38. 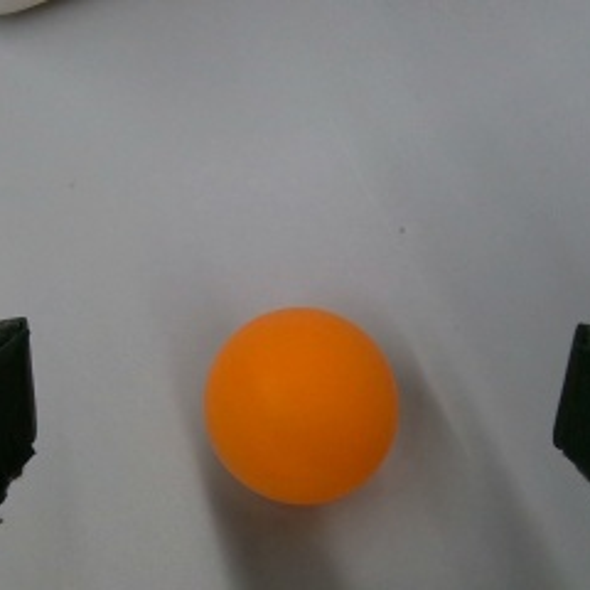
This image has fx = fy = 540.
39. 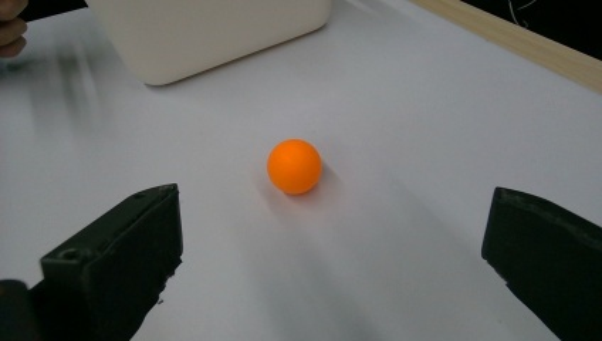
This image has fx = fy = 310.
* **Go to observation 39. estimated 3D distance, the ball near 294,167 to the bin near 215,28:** 7.3 in.
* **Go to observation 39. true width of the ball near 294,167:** 1.5 in.
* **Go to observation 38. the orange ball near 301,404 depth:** 3.8 in.
